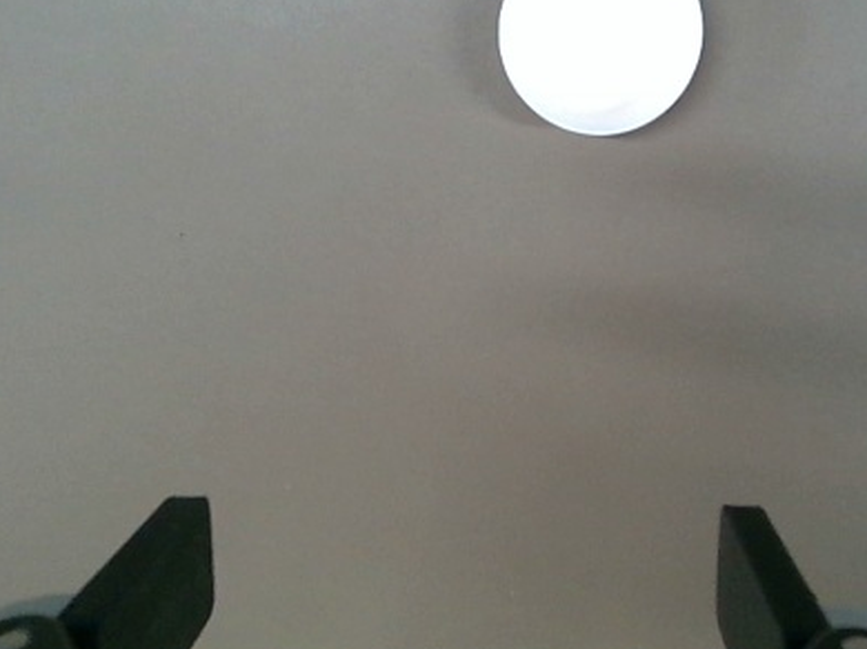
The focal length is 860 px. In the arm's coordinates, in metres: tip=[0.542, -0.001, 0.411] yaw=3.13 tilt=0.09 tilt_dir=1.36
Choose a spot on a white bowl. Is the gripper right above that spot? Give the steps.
White bowl: pixel (599, 21)
Where the gripper would land: (515, 213)
Gap right in the image ≈ 0.056 m
Gap up in the image ≈ 0.124 m
Image right, in the arm's axes = (cos(yaw), sin(yaw)) = (cos(3.13), sin(3.13)) = (-1.000, 0.012)
Image up, in the arm's axes = (-sin(yaw), cos(yaw)) = (-0.012, -1.000)
Move = gap right · image right + gap up · image up = 0.056 · (-1.000, 0.012) + 0.124 · (-0.012, -1.000) = (-0.057, -0.123) m
New position = tip + move = (0.542, -0.001) + (-0.057, -0.123) = (0.485, -0.124) m
Length of the move = √((-0.057)² + (-0.123)²) = 0.136 m
Lined up (within 0.02 m)? 0.136 ≥ 0.02, so no
